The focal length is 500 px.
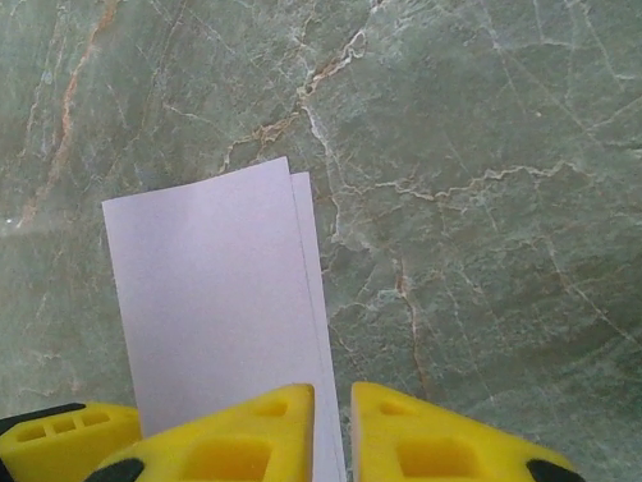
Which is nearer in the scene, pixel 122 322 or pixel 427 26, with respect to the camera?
pixel 427 26

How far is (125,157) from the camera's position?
0.687ft

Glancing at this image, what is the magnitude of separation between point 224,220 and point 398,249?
7.0cm

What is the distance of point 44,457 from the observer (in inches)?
7.52

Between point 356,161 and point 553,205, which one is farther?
point 356,161

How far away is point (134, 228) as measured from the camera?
0.697ft

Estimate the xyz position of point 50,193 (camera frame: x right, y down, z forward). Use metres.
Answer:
(-0.143, -0.025, 0.265)

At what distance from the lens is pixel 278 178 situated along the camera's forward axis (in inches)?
6.01

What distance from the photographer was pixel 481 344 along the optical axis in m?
0.12

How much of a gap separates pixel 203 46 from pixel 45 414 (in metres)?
0.16

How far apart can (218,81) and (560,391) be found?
134 millimetres

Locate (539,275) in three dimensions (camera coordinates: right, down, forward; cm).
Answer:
(4.7, 0.7, 10.6)

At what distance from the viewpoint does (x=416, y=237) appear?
0.12 metres

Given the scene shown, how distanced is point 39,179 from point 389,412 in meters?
0.26

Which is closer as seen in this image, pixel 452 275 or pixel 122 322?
pixel 452 275

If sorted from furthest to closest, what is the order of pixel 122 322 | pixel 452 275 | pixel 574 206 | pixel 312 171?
pixel 122 322, pixel 312 171, pixel 452 275, pixel 574 206

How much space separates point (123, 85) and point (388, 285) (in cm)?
14.4

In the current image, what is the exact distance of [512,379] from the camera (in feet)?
0.37

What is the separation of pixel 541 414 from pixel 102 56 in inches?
8.26

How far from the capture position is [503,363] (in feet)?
0.37

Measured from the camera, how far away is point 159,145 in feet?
0.63

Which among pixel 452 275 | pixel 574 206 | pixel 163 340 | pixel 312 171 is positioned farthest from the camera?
pixel 163 340

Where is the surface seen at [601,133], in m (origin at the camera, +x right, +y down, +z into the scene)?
(0.054, -0.021, 0.094)
